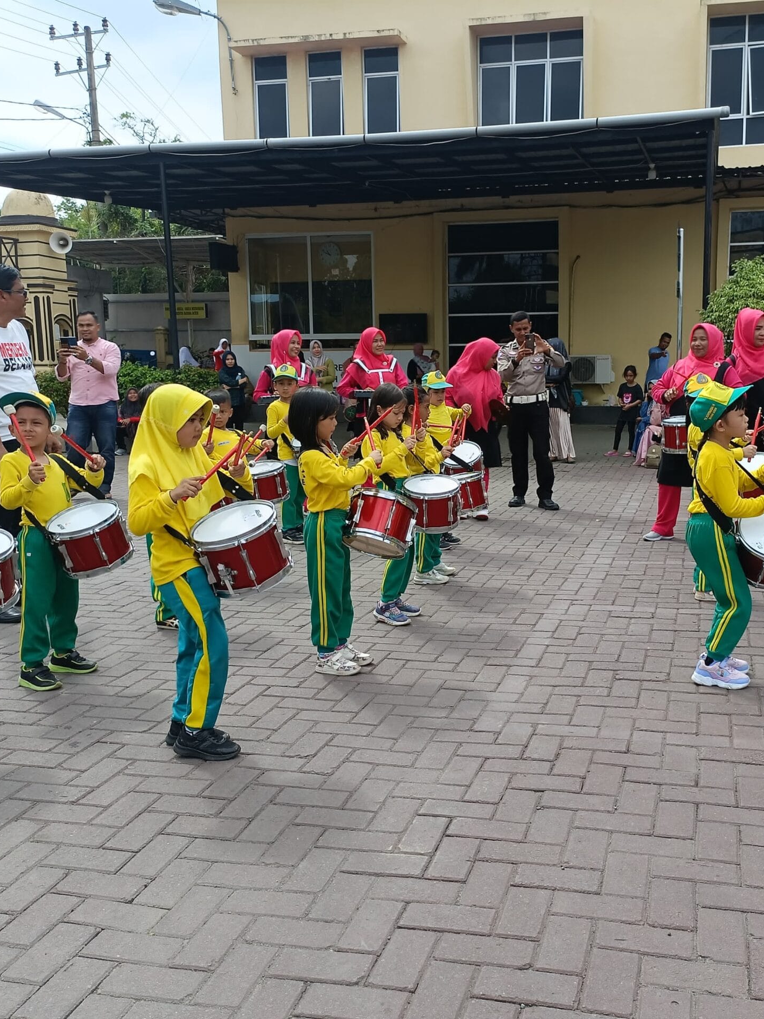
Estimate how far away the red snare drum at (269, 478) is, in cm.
694.5
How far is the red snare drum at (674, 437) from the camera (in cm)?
781.6
